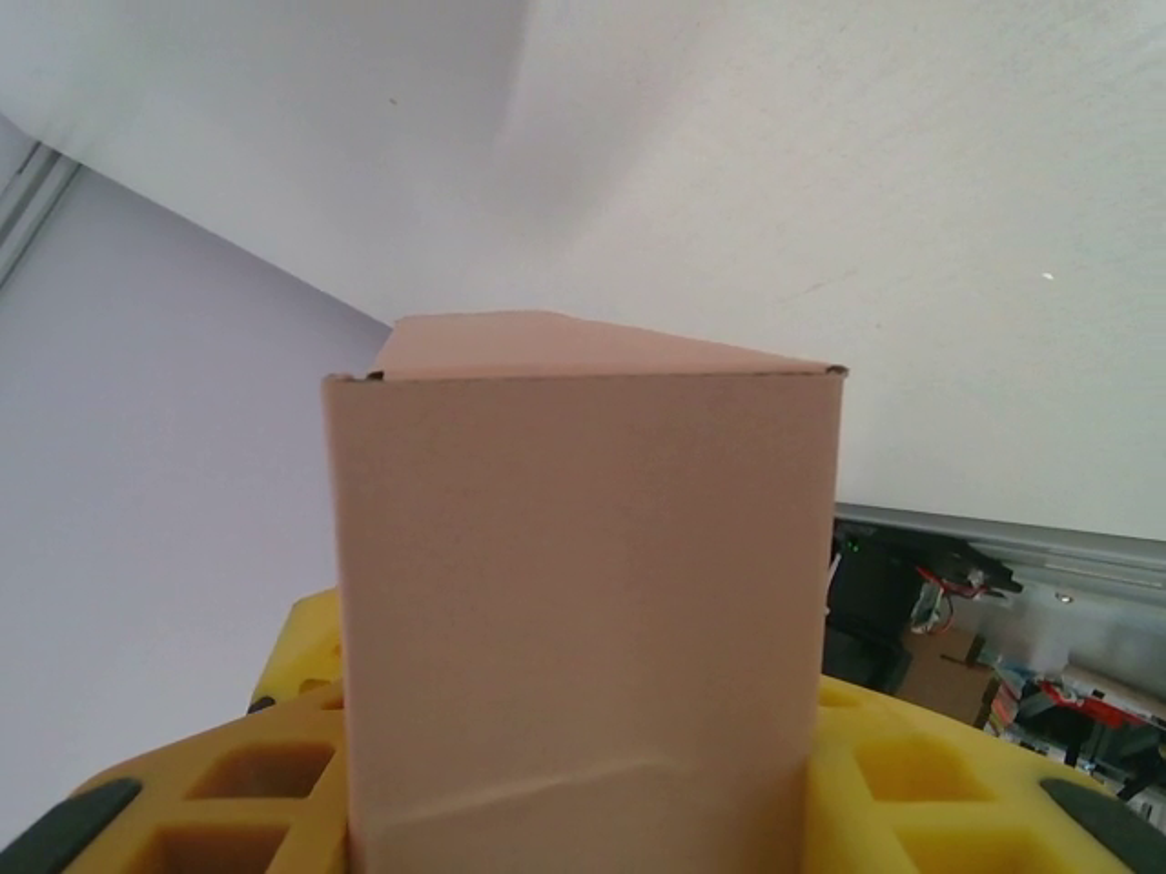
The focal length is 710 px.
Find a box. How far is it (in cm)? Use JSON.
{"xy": [585, 508], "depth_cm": 5.7}
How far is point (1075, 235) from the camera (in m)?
0.150
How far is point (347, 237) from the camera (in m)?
0.444
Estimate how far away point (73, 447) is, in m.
0.642
